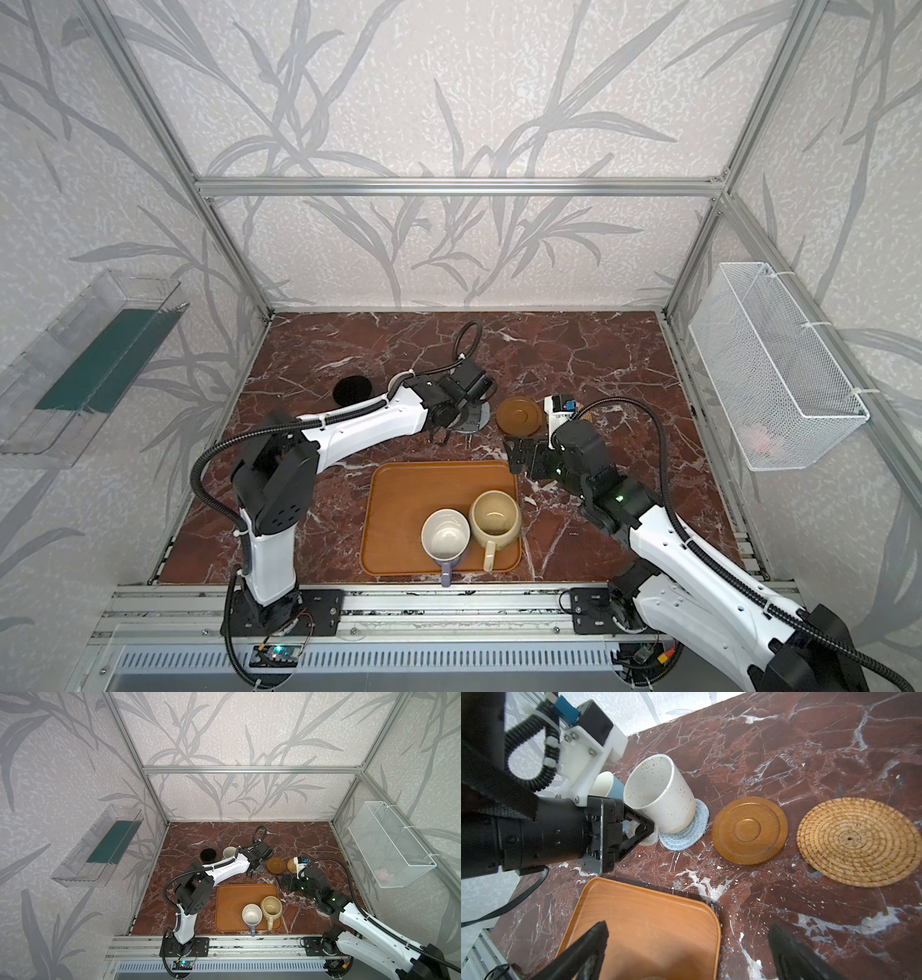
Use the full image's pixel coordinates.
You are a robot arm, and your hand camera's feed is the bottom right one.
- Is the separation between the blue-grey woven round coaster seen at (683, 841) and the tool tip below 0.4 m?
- yes
